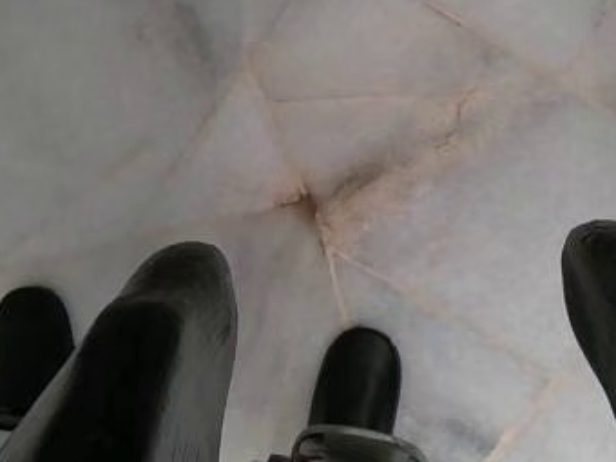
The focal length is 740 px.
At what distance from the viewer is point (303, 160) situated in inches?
25.79

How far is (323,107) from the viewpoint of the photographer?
0.656 m

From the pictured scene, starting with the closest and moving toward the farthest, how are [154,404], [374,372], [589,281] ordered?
[154,404], [589,281], [374,372]

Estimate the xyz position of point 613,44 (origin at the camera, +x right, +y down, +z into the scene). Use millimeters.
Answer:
(272, -166, 634)

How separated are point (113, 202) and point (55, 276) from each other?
0.274 ft

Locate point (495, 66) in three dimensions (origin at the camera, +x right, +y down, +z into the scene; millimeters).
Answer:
(168, -147, 644)

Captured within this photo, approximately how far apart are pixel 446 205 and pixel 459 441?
199mm

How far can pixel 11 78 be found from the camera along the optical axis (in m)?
0.688

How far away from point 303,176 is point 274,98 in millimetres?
76

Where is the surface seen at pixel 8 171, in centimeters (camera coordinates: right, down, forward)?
(-27.6, -5.5, 68.1)

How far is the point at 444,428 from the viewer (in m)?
0.628

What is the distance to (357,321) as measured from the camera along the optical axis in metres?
0.642

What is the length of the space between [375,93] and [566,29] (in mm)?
180

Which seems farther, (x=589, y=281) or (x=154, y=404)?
(x=589, y=281)

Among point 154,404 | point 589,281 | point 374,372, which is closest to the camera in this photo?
point 154,404

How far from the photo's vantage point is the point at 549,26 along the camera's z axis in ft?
2.102

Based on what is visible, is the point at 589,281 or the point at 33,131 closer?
the point at 589,281

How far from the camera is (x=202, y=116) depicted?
0.666 m

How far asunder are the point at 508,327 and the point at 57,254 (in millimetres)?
403

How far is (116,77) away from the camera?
67.7 centimetres

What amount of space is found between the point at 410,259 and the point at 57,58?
377 mm

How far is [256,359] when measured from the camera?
64.6 cm
